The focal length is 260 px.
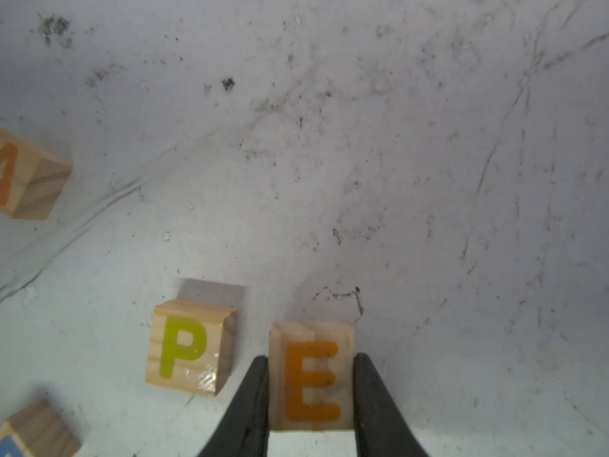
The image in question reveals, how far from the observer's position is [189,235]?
12.1 cm

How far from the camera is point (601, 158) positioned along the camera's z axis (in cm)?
10.1

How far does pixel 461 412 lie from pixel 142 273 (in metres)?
0.150

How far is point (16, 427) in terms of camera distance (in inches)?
4.45

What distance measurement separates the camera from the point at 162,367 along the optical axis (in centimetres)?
10.4

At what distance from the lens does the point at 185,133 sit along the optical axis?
0.403ft

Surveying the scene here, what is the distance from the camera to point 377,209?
0.365 feet

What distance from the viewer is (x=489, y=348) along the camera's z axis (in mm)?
104

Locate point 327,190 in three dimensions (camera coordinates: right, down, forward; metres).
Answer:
(0.011, -0.016, 0.114)

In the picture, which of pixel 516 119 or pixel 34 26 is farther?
pixel 34 26

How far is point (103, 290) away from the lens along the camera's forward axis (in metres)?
0.125

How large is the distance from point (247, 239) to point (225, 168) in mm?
33

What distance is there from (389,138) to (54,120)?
0.546 ft

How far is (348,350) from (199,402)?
77 mm

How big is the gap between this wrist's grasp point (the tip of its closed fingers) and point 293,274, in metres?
0.036

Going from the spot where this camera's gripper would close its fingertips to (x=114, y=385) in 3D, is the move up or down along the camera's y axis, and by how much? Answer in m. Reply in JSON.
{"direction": "down", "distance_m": 0.020}

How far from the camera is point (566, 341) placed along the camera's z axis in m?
0.101

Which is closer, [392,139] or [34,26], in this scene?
[392,139]

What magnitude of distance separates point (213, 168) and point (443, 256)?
0.357ft

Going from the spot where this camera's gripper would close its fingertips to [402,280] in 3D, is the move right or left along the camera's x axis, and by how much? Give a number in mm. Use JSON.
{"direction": "right", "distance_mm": 40}

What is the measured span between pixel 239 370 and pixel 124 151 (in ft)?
0.366

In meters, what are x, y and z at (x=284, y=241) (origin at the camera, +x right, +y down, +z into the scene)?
(-0.009, 0.005, 0.115)

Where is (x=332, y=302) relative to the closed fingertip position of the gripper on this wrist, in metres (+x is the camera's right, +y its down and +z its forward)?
(0.010, -0.019, 0.016)

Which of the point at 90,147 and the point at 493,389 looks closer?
the point at 493,389

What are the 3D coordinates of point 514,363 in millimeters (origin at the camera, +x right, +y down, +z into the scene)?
(85, 51, 103)
